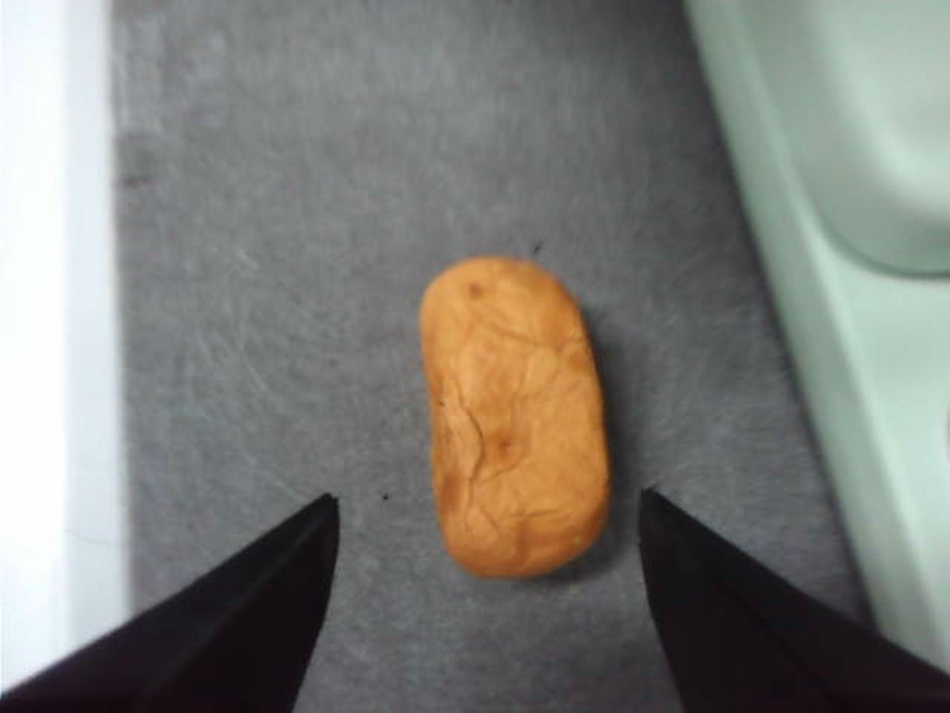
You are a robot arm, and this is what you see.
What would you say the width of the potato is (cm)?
About 4.6 centimetres.
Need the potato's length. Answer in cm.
around 8.9 centimetres
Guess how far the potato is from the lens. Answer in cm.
It's 17.4 centimetres away.
